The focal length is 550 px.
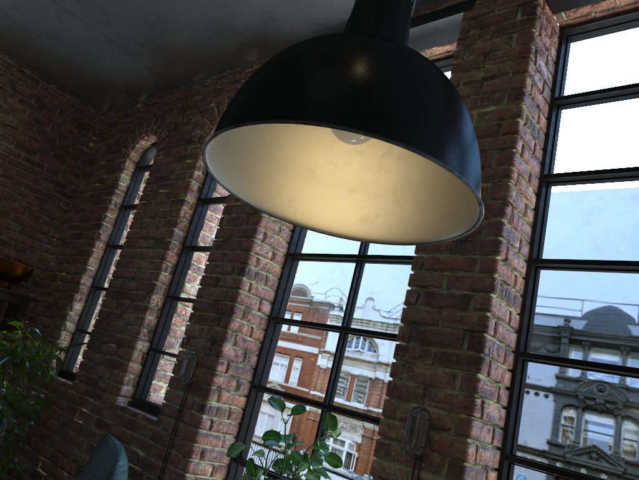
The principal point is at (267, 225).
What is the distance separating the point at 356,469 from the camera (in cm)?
218

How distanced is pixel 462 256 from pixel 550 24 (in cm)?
105

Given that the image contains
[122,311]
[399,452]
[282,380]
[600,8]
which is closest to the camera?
[399,452]

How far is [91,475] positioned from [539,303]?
6.34 feet

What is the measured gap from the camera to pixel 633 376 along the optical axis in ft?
5.53

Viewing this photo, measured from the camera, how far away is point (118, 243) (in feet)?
12.9

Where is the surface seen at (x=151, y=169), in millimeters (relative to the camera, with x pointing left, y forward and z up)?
(787, 3727, 380)

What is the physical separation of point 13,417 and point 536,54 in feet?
10.1

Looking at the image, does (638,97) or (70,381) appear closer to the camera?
(638,97)

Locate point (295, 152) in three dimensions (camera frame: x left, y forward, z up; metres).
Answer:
(-0.07, 1.28, 0.17)

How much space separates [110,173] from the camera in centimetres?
416

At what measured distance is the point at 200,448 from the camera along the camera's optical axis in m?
2.46

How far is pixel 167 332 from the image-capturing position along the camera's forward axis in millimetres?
3134

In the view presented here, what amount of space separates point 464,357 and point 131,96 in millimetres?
3329

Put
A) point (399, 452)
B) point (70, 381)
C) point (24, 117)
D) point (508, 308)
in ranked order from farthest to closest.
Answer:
point (24, 117) → point (70, 381) → point (508, 308) → point (399, 452)

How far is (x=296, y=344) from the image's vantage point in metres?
2.65

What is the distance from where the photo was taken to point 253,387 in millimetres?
2672

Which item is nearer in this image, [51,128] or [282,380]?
[282,380]

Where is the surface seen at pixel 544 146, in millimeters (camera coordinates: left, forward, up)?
(-1073, 2131, 307)

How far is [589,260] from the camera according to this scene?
187cm

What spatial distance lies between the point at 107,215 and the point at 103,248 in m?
0.24

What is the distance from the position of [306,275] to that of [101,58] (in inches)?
87.4

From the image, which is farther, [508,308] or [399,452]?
[508,308]
